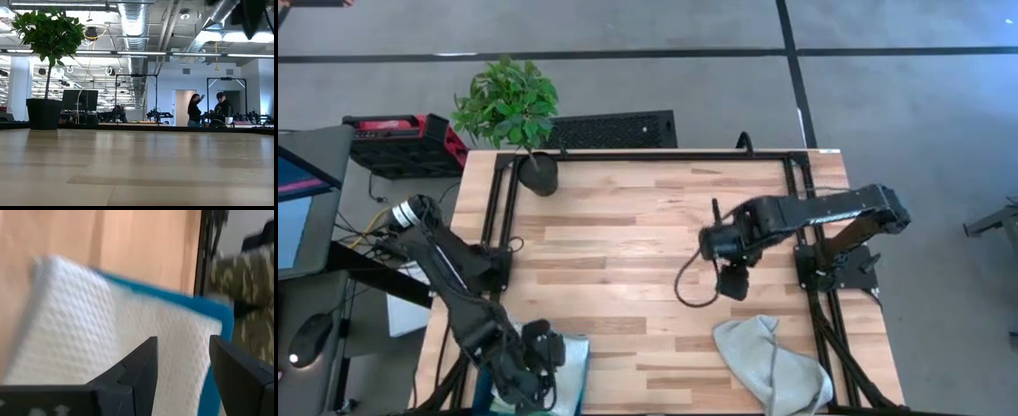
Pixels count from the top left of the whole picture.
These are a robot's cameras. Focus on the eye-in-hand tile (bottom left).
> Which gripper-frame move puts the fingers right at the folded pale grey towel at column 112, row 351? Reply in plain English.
Head 56 mm left, 40 mm down and 59 mm forward.
